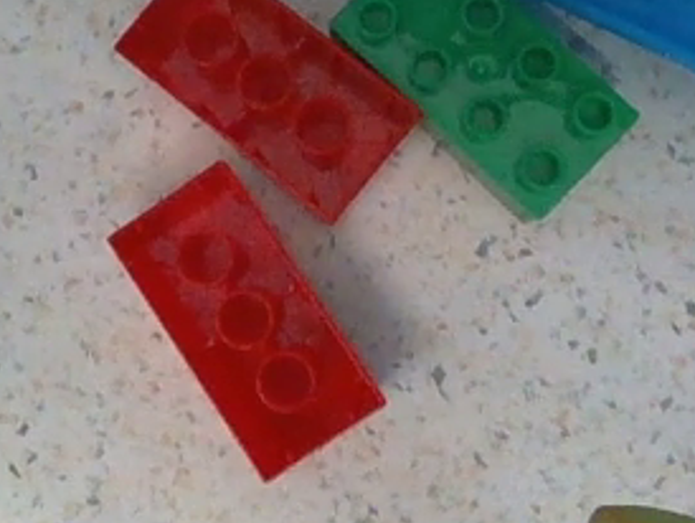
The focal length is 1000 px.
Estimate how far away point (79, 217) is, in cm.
24.6
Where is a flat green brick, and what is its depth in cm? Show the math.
Location: (483, 72)
Endpoints: (431, 125), (539, 17)
Span in the image = √((539 - 431)² + (125 - 17)²) = 153 px
Real span ≈ 3.3 cm
Depth = focal length × real span / span in the image = 1000 × 3.3 / 153 = 21.6 cm
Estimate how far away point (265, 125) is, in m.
0.221
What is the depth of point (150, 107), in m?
0.246
